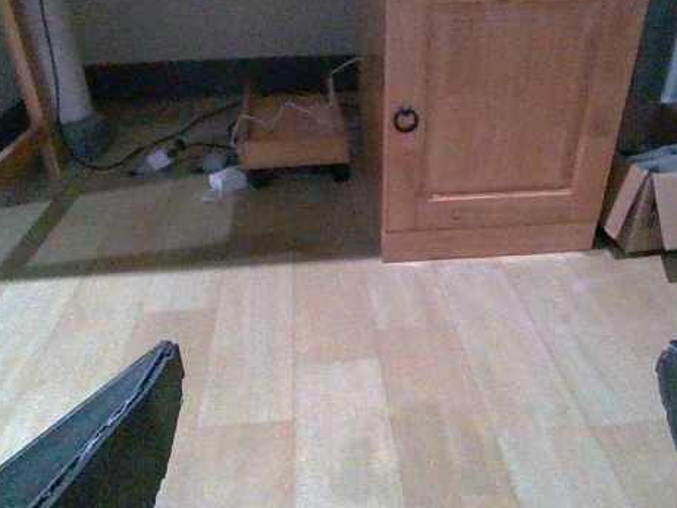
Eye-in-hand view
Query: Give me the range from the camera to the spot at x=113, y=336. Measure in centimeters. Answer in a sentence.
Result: The spot at x=113, y=336 is at a depth of 94.8 centimetres.
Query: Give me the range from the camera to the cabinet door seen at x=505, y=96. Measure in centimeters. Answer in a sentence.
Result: The cabinet door seen at x=505, y=96 is at a depth of 89.9 centimetres.
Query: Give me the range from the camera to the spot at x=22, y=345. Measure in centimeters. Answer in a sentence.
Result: The spot at x=22, y=345 is at a depth of 94.0 centimetres.
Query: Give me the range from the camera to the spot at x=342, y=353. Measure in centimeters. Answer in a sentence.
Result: The spot at x=342, y=353 is at a depth of 89.6 centimetres.
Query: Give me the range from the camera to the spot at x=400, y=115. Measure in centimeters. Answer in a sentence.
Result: The spot at x=400, y=115 is at a depth of 91.1 centimetres.
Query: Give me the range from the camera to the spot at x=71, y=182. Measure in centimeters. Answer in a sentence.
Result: The spot at x=71, y=182 is at a depth of 139.7 centimetres.
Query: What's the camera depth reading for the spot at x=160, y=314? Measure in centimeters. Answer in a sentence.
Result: The depth at the spot at x=160, y=314 is 98.7 centimetres.
